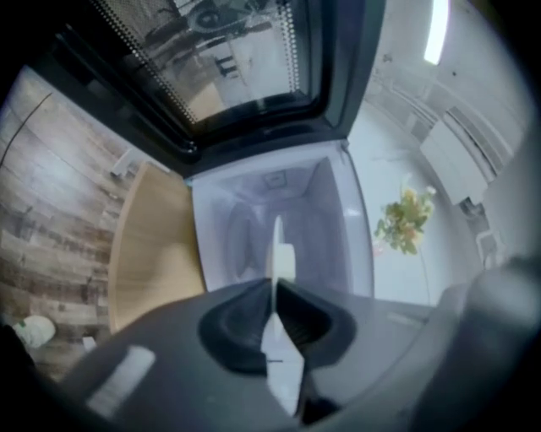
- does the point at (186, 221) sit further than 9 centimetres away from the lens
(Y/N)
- Y.
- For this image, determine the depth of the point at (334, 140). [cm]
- 14.0 centimetres.
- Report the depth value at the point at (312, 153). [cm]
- 15.2 centimetres.
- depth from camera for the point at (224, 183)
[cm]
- 18.3 centimetres.
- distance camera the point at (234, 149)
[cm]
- 14.0 centimetres.
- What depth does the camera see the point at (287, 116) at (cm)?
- 11.2 centimetres.
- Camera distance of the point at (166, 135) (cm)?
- 9.3 centimetres.
